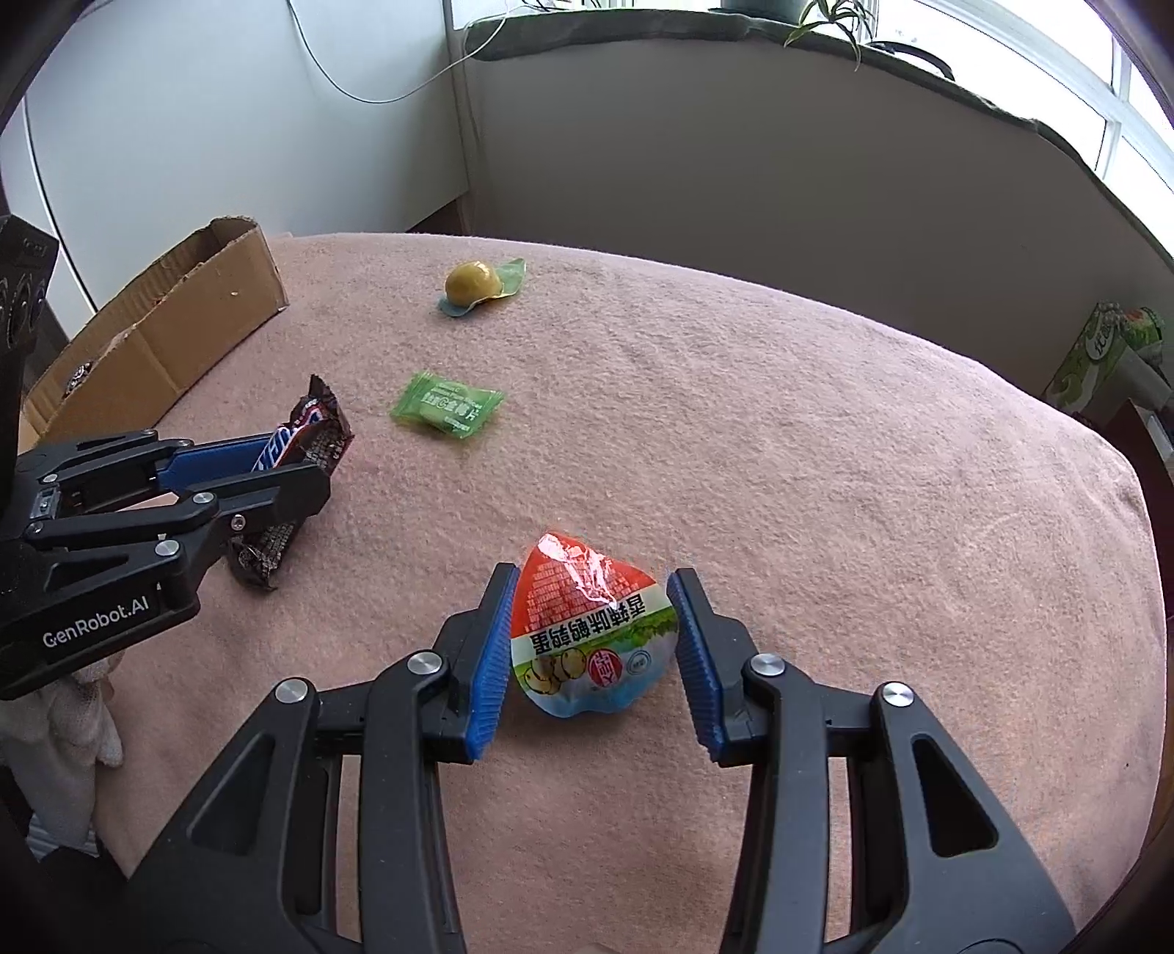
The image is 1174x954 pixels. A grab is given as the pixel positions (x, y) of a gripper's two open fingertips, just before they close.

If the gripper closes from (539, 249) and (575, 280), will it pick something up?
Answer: No

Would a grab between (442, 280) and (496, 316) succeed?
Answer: Yes

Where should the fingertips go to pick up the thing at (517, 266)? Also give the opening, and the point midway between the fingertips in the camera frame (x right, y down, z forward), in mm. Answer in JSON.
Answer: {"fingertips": [[438, 319], [536, 253]], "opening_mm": 76, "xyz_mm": [-53, -96, 224]}

